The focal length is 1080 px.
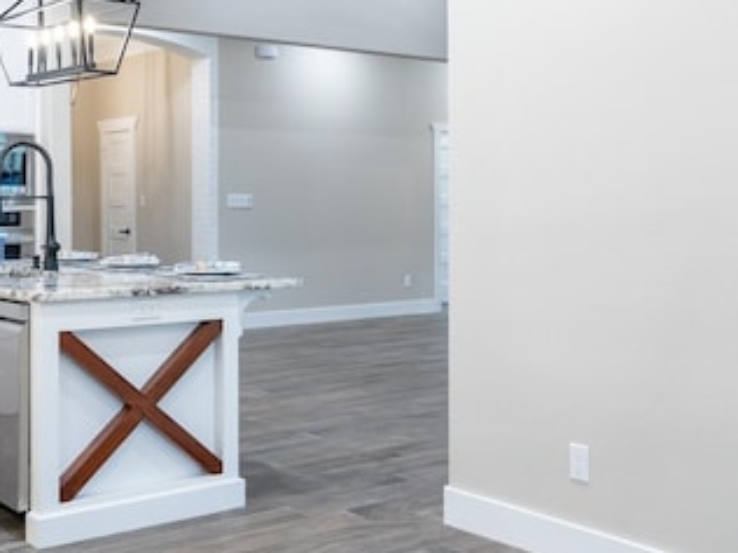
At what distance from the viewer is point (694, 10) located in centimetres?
323

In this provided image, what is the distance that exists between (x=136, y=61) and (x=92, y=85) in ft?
3.08

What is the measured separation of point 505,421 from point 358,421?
7.25ft

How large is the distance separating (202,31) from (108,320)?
5070 mm

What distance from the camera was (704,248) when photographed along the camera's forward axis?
326cm

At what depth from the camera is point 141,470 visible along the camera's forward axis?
410 centimetres

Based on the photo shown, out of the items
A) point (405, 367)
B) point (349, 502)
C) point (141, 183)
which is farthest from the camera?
point (141, 183)

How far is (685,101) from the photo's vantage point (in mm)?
3277

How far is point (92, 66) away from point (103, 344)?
1.37 m

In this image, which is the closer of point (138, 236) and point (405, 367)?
point (405, 367)

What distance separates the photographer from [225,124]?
9504 mm

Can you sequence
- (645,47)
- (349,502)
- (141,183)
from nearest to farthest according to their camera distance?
(645,47), (349,502), (141,183)

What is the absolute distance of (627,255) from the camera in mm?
3463

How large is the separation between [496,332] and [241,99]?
621cm

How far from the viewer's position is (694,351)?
10.8ft

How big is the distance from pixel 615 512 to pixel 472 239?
3.42 ft

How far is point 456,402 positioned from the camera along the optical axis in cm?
402

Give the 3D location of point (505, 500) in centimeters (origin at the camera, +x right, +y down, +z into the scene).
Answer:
(48, 78, 389)

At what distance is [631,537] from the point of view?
3.51m

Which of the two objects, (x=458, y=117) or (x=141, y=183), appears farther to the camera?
(x=141, y=183)

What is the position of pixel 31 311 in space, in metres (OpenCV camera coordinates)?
(-1.20, 0.13, 3.75)

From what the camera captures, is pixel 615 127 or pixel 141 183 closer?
pixel 615 127

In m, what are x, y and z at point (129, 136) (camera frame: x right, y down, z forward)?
(-2.34, -1.37, 10.31)
